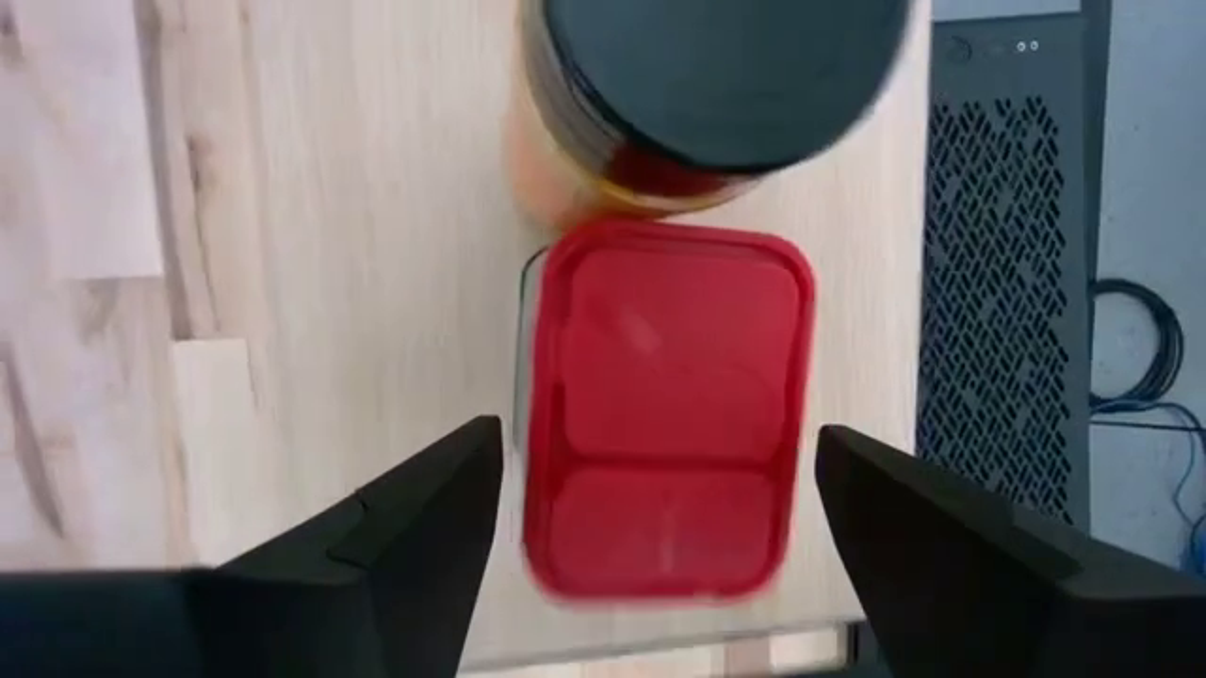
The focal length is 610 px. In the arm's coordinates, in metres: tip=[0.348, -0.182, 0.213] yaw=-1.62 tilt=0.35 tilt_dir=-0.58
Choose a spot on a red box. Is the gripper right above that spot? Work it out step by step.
Red box: at (664, 407)
Going straight down, the gripper lands at: (664, 448)
Offset right in the image ≈ -0.002 m
Offset up in the image ≈ 0.008 m
Image right, in the arm's axes = (cos(yaw), sin(yaw)) = (cos(-1.62), sin(-1.62)) = (-0.049, -0.999)
Image up, in the arm's axes = (-sin(yaw), cos(yaw)) = (0.999, -0.049)
Move = offset right × image right + offset up × image up = -0.002 × (-0.049, -0.999) + 0.008 × (0.999, -0.049) = (0.008, 0.002) m
New position = tip + move = (0.348, -0.182) + (0.008, 0.002) = (0.356, -0.180) m
Length of the move = √(0.008² + 0.002²) = 0.008 m
Lined up (within 0.02 m)? 0.008 < 0.02, so yes
